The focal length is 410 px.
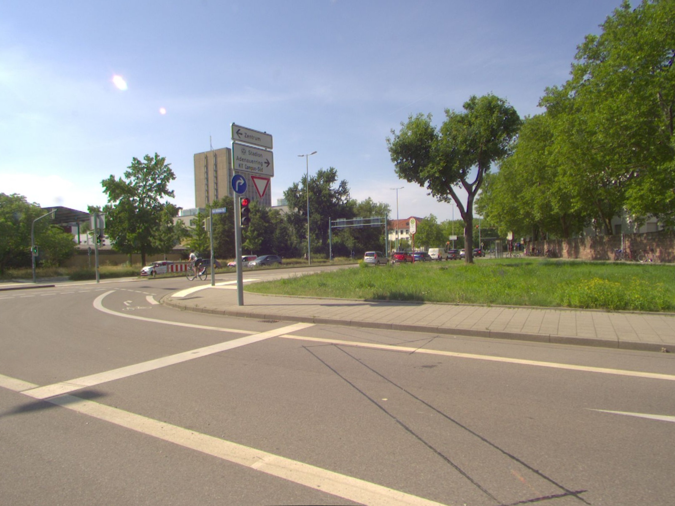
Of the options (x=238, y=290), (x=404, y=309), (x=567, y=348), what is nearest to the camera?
(x=567, y=348)

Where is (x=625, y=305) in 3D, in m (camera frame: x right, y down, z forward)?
(6.43, 1.12, 9.65)

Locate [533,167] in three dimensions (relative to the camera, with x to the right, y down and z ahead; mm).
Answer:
(18125, -7638, 39687)

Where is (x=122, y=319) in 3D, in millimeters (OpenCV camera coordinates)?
(-5635, 1688, 10530)

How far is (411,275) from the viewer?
61.0 ft

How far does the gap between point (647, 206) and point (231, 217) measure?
5536 centimetres

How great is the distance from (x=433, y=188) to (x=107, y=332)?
21570mm

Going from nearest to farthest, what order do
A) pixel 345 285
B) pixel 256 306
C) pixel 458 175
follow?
pixel 256 306 → pixel 345 285 → pixel 458 175

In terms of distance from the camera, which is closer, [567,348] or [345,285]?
[567,348]

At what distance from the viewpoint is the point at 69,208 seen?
70.0 metres

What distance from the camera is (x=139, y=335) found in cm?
835

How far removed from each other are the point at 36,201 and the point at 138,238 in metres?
11.1

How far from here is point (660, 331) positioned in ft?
25.7

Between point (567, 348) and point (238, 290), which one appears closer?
point (567, 348)

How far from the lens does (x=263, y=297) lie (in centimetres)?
1429

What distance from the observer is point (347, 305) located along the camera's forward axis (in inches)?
462

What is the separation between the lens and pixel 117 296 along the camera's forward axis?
16.1 meters

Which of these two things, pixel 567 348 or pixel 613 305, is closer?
pixel 567 348

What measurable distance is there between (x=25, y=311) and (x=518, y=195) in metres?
47.5

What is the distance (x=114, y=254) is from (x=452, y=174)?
2127 inches

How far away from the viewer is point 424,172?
2560 cm

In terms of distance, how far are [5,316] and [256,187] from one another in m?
7.87

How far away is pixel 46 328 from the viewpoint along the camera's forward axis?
922 cm
